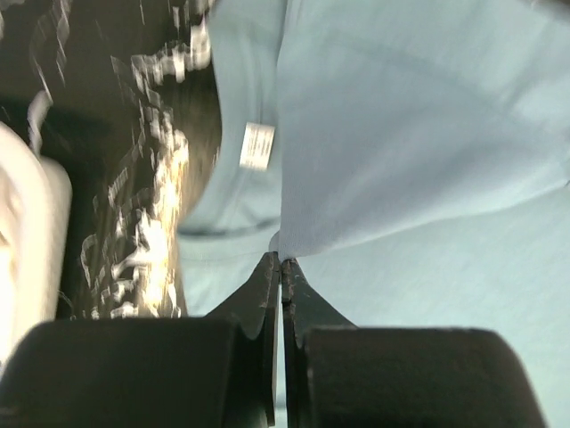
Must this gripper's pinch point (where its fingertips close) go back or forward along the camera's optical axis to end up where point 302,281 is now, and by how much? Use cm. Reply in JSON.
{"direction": "back", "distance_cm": 4.0}

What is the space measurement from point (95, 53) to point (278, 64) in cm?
12.2

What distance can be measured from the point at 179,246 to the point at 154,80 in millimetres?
120

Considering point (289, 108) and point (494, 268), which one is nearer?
point (289, 108)

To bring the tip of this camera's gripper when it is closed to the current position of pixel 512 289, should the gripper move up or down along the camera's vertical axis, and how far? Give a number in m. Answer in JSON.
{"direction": "down", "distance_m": 0.039}

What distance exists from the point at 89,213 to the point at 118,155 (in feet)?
0.16

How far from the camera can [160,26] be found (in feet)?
0.75

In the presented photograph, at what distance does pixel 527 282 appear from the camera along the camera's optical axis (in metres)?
0.28

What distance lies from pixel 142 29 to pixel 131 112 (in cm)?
5.4

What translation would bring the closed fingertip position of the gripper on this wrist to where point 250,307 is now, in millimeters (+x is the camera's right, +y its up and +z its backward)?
(-7, -3, 62)

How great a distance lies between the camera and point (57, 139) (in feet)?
0.79

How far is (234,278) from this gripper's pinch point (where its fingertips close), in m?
0.14

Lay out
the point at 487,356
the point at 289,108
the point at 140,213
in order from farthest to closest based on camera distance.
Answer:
the point at 140,213 > the point at 289,108 > the point at 487,356

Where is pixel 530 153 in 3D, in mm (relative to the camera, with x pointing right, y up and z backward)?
(171, 44, -241)

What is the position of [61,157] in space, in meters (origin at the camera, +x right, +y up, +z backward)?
(-0.159, 0.042, -0.244)

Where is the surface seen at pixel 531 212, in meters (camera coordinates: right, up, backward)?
(0.184, 0.003, -0.258)

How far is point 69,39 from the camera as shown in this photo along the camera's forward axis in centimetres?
22.5

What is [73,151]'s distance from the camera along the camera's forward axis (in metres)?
0.24

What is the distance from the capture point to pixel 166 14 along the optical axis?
226 mm

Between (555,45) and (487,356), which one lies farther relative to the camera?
(555,45)

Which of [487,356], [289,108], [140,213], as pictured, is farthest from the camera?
[140,213]

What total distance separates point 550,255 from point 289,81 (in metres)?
0.24

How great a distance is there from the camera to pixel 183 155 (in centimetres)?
25.0

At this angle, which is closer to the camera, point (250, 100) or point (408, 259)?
point (250, 100)

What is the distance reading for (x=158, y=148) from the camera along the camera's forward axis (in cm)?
24.8

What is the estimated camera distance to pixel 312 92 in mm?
239

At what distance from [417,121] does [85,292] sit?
0.28 meters
